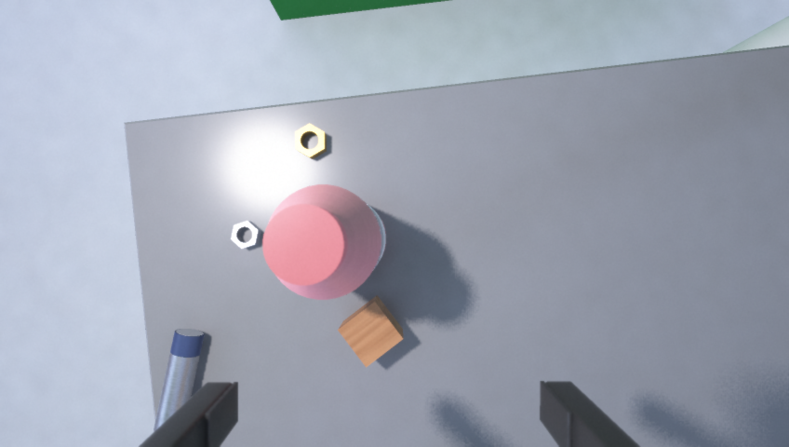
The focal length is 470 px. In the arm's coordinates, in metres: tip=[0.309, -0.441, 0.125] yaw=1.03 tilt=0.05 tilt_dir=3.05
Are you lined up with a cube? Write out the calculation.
Cube: at (371, 331)
Going straight down, the gripper lands at: (395, 305)
Error right in the picture: about -0.014 m
Error up in the picture: about -0.011 m
Picture right, in the arm's axes = (cos(yaw), sin(yaw)) = (cos(1.03), sin(1.03)) = (0.515, 0.857)
Picture up, in the arm's axes = (-sin(yaw), cos(yaw)) = (-0.857, 0.515)
Move = error right * picture right + error up * picture up = -0.014 * (0.515, 0.857) + (-0.011) * (-0.857, 0.515) = (0.002, -0.018) m
Goal = tip + move = (0.309, -0.441) + (0.002, -0.018) = (0.311, -0.459) m
Distance to move = sqrt(0.002^2 + (-0.018)^2) = 0.018 m
Lined up (within 0.02 m)? 0.018 < 0.02, so yes
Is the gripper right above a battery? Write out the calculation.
Battery: at (180, 372)
Going straight down, the gripper lands at: (395, 305)
Error right in the picture: about -0.137 m
Error up in the picture: about -0.039 m
Picture right, in the arm's axes = (cos(yaw), sin(yaw)) = (cos(1.03), sin(1.03)) = (0.515, 0.857)
Picture up, in the arm's axes = (-sin(yaw), cos(yaw)) = (-0.857, 0.515)
Move = error right * picture right + error up * picture up = -0.137 * (0.515, 0.857) + (-0.039) * (-0.857, 0.515) = (-0.037, -0.137) m
Goal = tip + move = (0.309, -0.441) + (-0.037, -0.137) = (0.272, -0.578) m
Distance to move = sqrt((-0.037)^2 + (-0.137)^2) = 0.142 m
Lined up (within 0.02 m)? 0.142 >= 0.02, so no
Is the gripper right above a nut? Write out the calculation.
Nut: at (237, 234)
Going straight down, the gripper lands at: (395, 305)
Error right in the picture: about -0.104 m
Error up in the picture: about 0.048 m
Picture right, in the arm's axes = (cos(yaw), sin(yaw)) = (cos(1.03), sin(1.03)) = (0.515, 0.857)
Picture up, in the arm's axes = (-sin(yaw), cos(yaw)) = (-0.857, 0.515)
Move = error right * picture right + error up * picture up = -0.104 * (0.515, 0.857) + 0.048 * (-0.857, 0.515) = (-0.095, -0.064) m
Goal = tip + move = (0.309, -0.441) + (-0.095, -0.064) = (0.214, -0.505) m
Distance to move = sqrt((-0.095)^2 + (-0.064)^2) = 0.115 m
Lined up (within 0.02 m)? 0.115 >= 0.02, so no
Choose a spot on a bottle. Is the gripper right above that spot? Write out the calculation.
Bottle: at (323, 242)
Going straight down, the gripper lands at: (395, 305)
Error right in the picture: about -0.025 m
Error up in the picture: about 0.046 m
Picture right, in the arm's axes = (cos(yaw), sin(yaw)) = (cos(1.03), sin(1.03)) = (0.515, 0.857)
Picture up, in the arm's axes = (-sin(yaw), cos(yaw)) = (-0.857, 0.515)
Move = error right * picture right + error up * picture up = -0.025 * (0.515, 0.857) + 0.046 * (-0.857, 0.515) = (-0.052, 0.002) m
Goal = tip + move = (0.309, -0.441) + (-0.052, 0.002) = (0.257, -0.439) m
Distance to move = sqrt((-0.052)^2 + 0.002^2) = 0.052 m
Lined up (within 0.02 m)? 0.052 >= 0.02, so no
